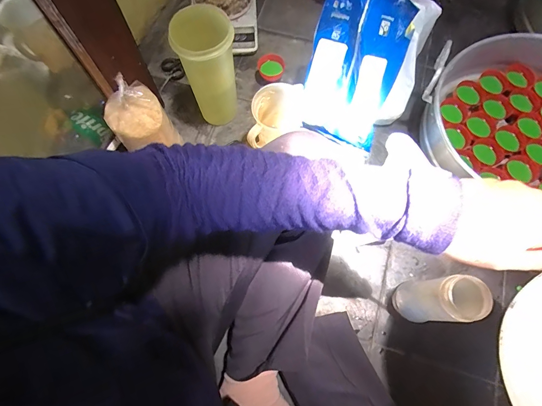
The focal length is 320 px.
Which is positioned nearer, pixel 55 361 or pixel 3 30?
pixel 55 361

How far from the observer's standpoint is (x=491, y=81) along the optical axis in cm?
65.1

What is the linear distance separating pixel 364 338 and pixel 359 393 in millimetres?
116

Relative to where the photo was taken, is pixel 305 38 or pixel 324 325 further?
pixel 305 38

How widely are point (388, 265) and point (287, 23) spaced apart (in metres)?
0.57

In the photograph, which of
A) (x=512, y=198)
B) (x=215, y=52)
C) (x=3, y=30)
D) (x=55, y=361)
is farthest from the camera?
(x=3, y=30)

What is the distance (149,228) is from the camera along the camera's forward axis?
10.01 inches

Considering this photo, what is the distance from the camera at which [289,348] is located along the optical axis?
0.43m

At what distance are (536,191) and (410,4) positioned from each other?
0.41 m

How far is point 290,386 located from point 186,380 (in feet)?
0.74

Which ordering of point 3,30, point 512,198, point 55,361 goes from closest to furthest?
1. point 55,361
2. point 512,198
3. point 3,30

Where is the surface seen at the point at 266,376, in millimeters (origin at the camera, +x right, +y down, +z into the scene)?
(-6, 252, 466)

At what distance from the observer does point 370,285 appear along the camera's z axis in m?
0.57

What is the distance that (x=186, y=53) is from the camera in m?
0.49

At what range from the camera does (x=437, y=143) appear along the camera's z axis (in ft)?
1.98

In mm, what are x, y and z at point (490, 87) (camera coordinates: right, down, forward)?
(432, -228, 647)

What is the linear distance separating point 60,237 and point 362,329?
495 millimetres

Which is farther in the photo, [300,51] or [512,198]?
[300,51]

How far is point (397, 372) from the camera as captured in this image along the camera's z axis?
52.8 centimetres

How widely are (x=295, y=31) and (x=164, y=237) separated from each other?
64.2 centimetres

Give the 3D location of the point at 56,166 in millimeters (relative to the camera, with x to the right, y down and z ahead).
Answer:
(-144, -24, 211)

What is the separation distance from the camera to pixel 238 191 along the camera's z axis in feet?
0.85

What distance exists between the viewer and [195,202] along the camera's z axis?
0.890 feet
